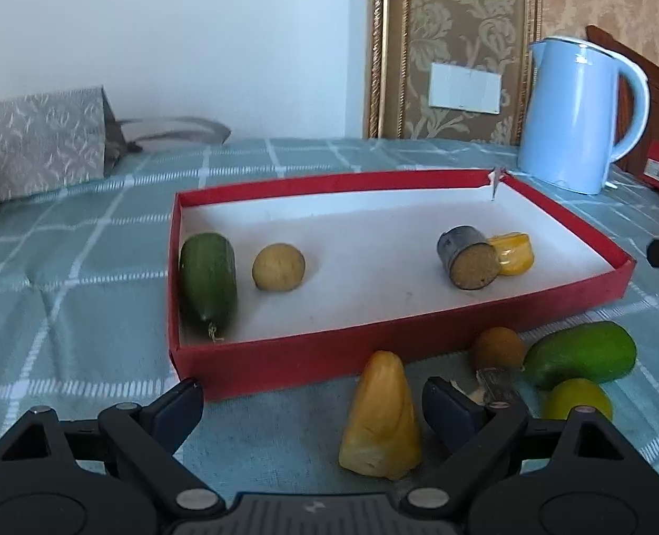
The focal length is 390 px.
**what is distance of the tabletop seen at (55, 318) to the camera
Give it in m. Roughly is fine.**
0.20

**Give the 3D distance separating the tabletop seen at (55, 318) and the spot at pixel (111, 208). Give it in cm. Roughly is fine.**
18

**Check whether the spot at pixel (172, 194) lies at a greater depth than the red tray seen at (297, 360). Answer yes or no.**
yes

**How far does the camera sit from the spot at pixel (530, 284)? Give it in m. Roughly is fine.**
0.26

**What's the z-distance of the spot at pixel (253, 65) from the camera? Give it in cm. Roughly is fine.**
68

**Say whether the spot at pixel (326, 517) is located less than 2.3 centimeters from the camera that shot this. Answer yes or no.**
no

